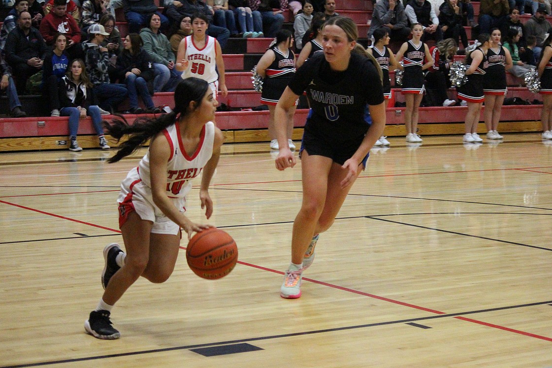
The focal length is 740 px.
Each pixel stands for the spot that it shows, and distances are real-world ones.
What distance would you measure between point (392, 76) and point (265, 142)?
335 centimetres

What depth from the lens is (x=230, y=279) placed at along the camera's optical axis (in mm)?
4268

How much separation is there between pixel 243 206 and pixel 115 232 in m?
1.52

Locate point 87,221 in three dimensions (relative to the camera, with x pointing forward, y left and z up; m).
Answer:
(5.98, 1.52, -0.30)

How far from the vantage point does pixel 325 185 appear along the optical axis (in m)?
3.90

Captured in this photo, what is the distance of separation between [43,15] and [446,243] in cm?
980

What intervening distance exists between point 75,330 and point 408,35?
13.0 meters

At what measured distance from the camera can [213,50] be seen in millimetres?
10056

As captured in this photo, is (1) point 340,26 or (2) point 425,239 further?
(2) point 425,239

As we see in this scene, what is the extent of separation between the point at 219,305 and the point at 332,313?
0.58 meters

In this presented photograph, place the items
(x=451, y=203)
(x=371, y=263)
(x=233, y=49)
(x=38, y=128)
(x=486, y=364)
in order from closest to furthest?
(x=486, y=364), (x=371, y=263), (x=451, y=203), (x=38, y=128), (x=233, y=49)

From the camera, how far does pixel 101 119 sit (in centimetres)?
1161

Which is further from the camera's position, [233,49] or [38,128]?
[233,49]

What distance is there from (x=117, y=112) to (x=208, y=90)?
30.4 feet

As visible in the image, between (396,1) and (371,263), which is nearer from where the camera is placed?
(371,263)

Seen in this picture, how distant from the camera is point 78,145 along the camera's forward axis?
11593 millimetres

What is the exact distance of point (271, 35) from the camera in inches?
586

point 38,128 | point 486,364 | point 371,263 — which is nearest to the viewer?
point 486,364

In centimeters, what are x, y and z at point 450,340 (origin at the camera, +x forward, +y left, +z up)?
(313, -74, -66)

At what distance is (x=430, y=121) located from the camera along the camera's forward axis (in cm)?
1480

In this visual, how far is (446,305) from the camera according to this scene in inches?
145

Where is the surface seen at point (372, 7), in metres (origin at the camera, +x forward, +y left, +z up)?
(17.02, -2.21, 4.06)

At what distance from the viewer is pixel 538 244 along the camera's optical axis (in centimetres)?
515
